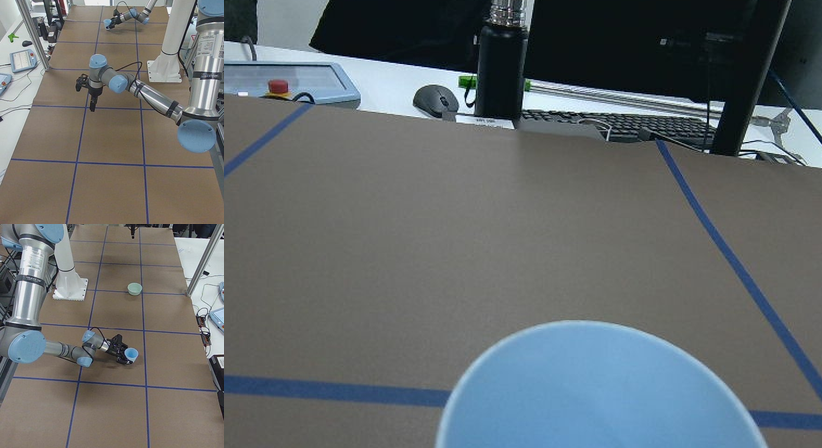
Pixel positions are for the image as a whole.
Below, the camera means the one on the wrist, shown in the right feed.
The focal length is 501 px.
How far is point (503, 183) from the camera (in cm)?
44.0
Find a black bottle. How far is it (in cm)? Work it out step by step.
Location: (502, 53)
Edge pixels: (480, 56), (524, 60)
Span in the image = √((524 − 480)² + (60 − 56)²) = 44 px
True span ≈ 6.2 cm
Distance from the camera = focal length × true span ÷ span in the image = 501 × 6.2 ÷ 44 = 70.6 cm
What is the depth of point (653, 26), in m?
0.638
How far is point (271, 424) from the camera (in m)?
0.209
